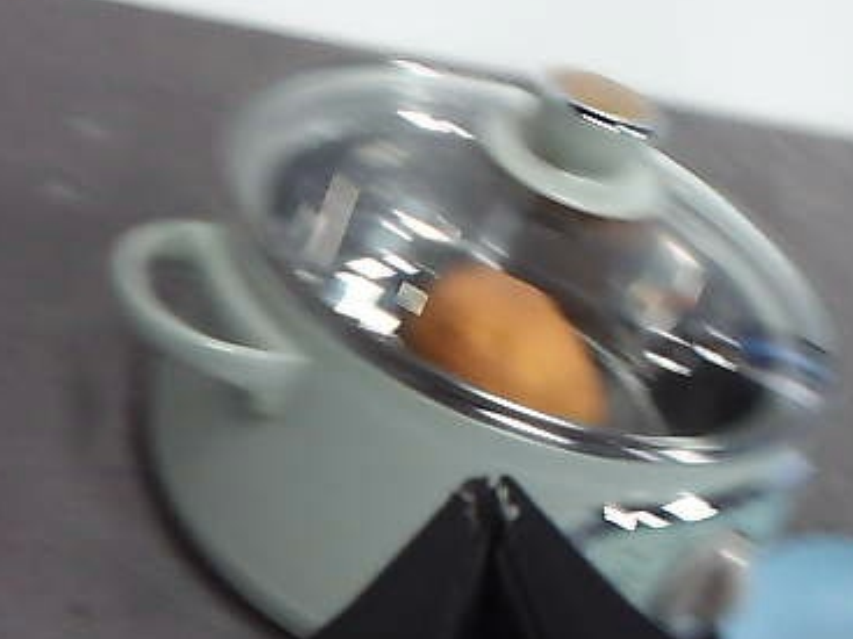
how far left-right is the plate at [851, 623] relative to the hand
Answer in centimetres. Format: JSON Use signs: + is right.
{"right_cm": 16}
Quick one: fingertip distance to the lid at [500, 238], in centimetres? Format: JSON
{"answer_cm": 28}
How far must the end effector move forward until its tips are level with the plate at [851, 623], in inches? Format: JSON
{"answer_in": 11}
